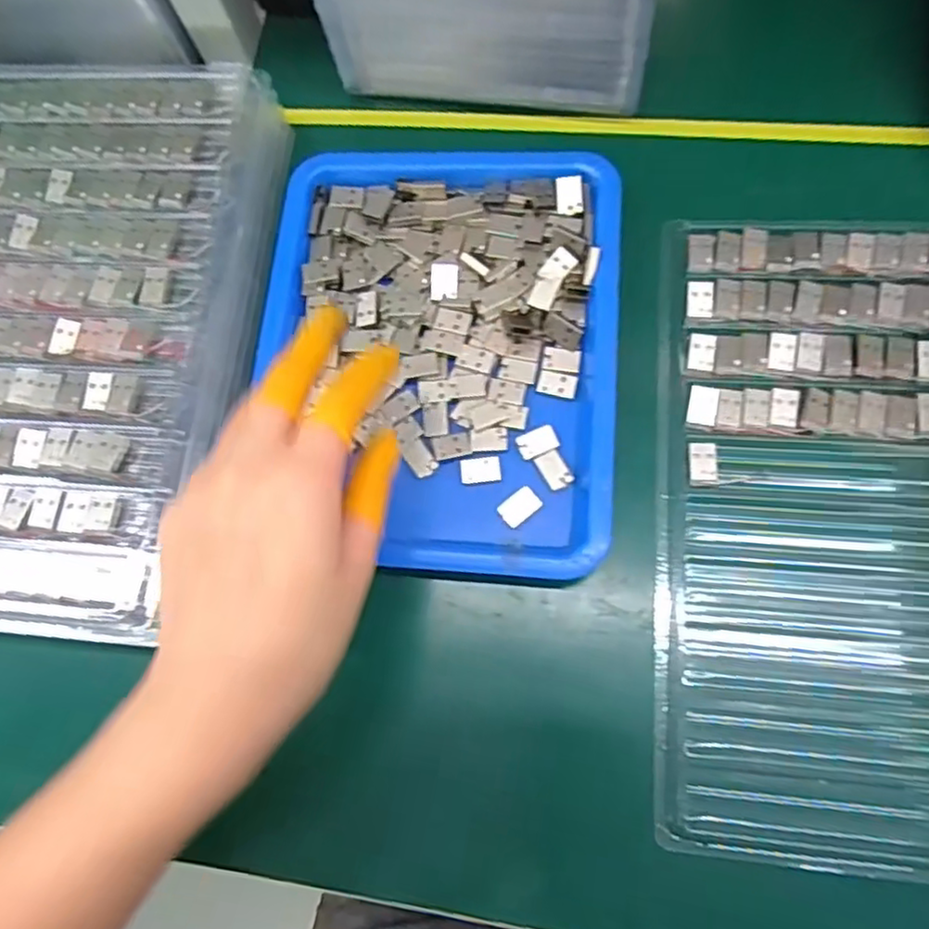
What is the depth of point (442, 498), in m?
0.32
